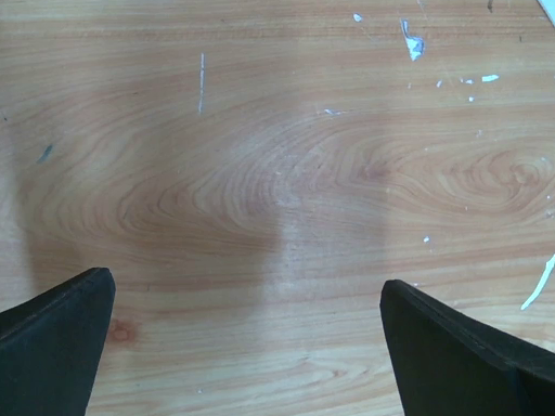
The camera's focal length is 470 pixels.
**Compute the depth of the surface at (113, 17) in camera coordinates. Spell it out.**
One hundred seventy-one millimetres.

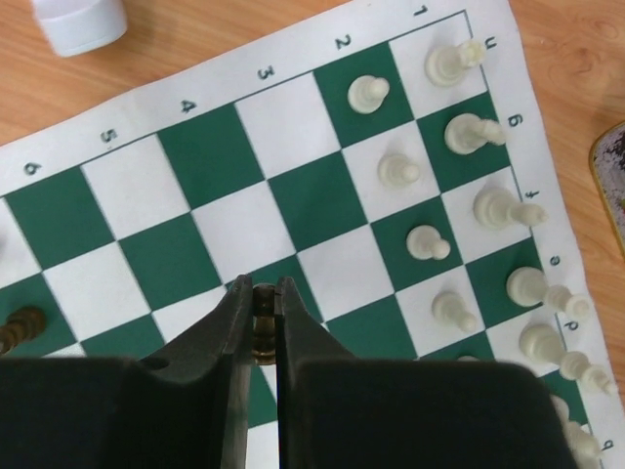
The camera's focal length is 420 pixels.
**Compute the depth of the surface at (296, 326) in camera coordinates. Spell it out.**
Ninety-six millimetres.

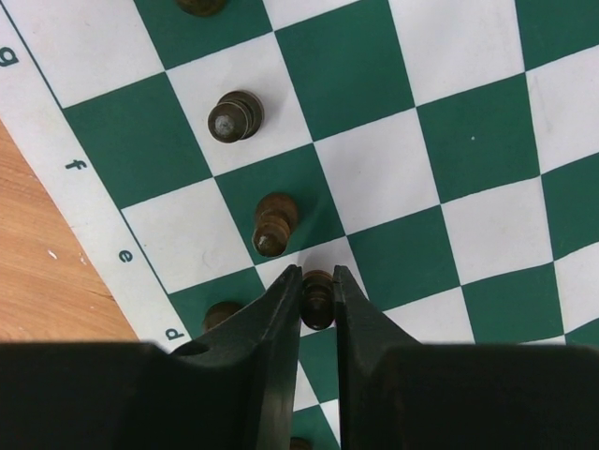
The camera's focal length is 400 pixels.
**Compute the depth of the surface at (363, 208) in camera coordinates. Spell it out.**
One hundred forty-nine millimetres.

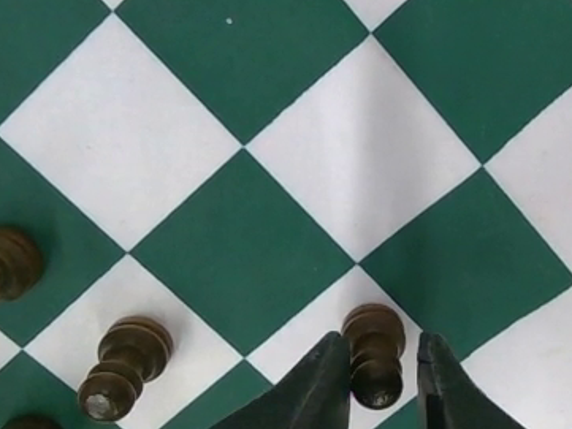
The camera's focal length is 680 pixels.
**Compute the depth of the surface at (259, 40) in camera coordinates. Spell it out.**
One hundred forty-eight millimetres.

